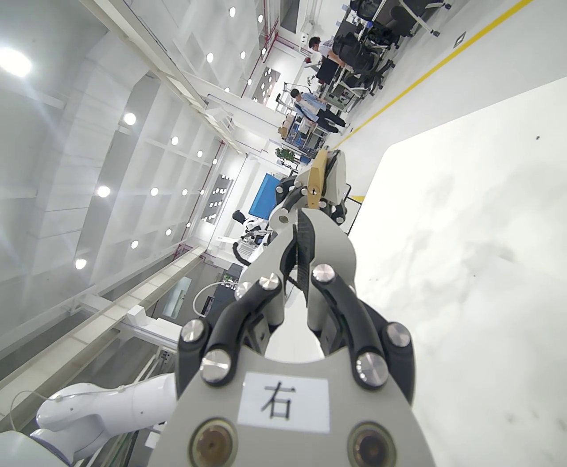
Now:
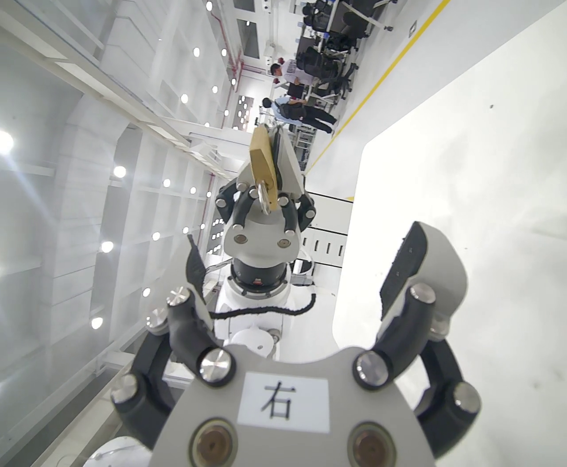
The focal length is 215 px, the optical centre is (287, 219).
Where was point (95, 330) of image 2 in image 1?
[77, 270]
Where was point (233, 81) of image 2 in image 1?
[263, 51]
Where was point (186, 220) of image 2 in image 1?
[187, 183]
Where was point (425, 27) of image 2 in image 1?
[473, 41]
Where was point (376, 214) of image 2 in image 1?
[383, 219]
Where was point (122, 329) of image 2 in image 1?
[104, 275]
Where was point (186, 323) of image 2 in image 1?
moved
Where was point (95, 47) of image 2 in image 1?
out of view
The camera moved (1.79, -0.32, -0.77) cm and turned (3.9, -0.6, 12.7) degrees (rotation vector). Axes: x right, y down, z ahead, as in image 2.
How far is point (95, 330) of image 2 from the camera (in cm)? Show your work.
Same point in image 1: (77, 270)
Lens distortion: too large to triangulate
Depth by eye ≈ 413.1 cm
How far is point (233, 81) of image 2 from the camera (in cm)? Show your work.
Same point in image 1: (263, 51)
Lens distortion: small
Without the rotation = (263, 51) rotated by (-3.9, 0.6, -12.7) degrees = (233, 82)
Disparity in y = 82 − 81 = 1 px, too small to triangulate
Depth by eye ≈ 726.1 cm
